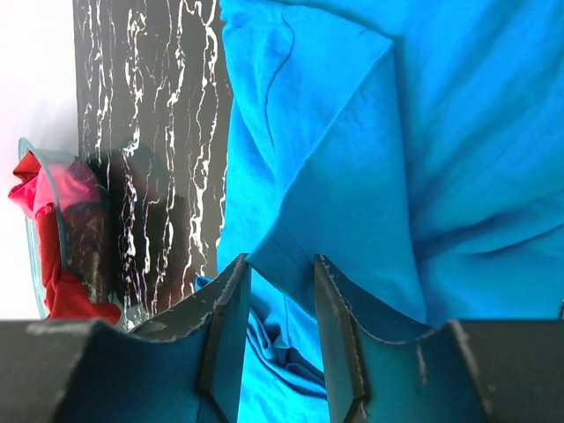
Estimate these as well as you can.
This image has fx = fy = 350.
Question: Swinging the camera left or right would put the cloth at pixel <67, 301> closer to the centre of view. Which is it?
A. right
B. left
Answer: B

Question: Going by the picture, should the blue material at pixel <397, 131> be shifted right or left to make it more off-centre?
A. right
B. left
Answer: A

